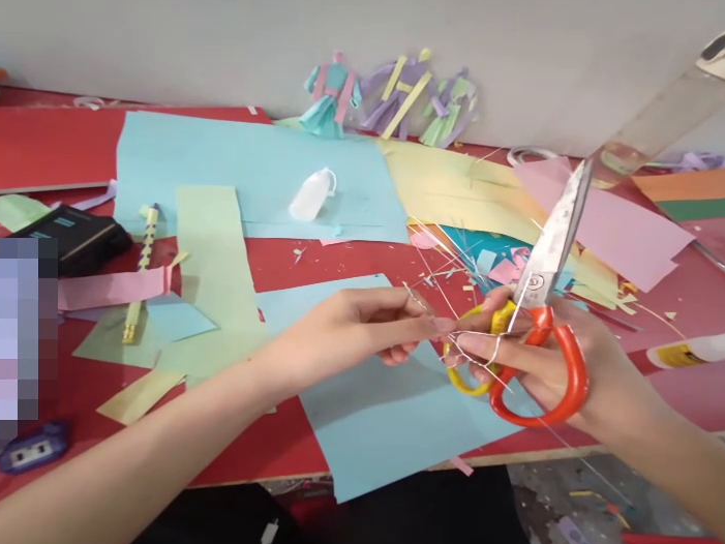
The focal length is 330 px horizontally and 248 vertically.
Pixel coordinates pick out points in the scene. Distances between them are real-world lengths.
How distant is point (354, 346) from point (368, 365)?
0.313 feet

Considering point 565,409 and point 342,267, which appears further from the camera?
point 342,267

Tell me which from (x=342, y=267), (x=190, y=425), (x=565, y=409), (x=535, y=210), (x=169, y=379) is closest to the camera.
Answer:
(x=190, y=425)

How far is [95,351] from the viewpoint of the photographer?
22.2 centimetres

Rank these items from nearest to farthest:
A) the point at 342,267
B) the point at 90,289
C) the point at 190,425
1. the point at 190,425
2. the point at 90,289
3. the point at 342,267

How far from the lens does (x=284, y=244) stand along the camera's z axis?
1.104 feet

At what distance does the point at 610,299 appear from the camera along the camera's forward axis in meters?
0.391

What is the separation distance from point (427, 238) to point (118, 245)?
0.301 m

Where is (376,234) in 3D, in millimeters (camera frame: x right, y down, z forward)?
(13, -51, 374)

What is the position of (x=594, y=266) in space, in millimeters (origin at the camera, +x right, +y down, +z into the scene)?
(277, -5, 427)

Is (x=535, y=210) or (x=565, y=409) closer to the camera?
(x=565, y=409)

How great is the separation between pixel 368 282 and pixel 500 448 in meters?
0.208

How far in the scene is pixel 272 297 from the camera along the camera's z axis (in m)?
0.289

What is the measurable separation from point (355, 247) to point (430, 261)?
0.270 ft

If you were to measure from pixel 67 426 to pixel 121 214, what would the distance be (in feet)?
0.799

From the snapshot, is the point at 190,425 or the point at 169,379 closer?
the point at 190,425

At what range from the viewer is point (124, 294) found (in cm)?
25.0

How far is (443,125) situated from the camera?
0.522m

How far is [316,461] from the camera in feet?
0.660

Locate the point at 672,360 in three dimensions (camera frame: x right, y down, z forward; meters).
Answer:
(0.292, 0.113, 0.325)

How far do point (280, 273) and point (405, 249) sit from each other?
0.140 metres

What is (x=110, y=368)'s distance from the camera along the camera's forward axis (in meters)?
0.217

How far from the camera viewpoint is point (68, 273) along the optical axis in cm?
24.6
